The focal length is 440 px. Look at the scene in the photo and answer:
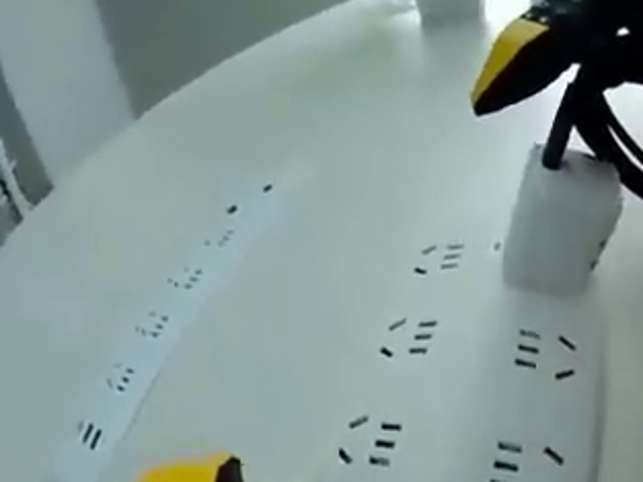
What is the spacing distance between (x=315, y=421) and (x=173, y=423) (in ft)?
0.27

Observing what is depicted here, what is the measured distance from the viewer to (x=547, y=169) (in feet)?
0.43

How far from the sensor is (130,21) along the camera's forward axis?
2.78 metres

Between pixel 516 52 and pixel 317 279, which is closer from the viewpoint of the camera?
pixel 516 52

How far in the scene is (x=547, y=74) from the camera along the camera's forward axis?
140 millimetres

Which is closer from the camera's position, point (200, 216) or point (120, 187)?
point (200, 216)

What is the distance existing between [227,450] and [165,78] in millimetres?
3348

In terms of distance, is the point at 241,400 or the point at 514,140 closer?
the point at 241,400

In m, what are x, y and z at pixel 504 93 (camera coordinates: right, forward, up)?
(0.062, 0.139, 0.054)

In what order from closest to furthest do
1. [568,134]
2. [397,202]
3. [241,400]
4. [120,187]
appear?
[568,134] < [241,400] < [397,202] < [120,187]

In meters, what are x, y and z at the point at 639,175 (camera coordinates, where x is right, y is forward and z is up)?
(0.119, 0.132, 0.027)

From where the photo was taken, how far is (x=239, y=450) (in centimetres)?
18.1

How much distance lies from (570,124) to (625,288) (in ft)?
0.33

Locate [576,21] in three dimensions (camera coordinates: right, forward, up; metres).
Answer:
(0.093, 0.135, 0.091)

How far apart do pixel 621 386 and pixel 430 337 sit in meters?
0.08

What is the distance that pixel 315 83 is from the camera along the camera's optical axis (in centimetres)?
58.1

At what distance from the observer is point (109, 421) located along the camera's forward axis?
222 millimetres

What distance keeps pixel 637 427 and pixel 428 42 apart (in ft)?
2.08

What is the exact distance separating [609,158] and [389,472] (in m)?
0.14

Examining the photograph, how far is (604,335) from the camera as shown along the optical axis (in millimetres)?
157

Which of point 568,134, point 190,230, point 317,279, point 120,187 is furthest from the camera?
point 120,187

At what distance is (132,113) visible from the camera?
2.67 metres

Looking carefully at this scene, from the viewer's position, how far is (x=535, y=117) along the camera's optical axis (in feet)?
1.08
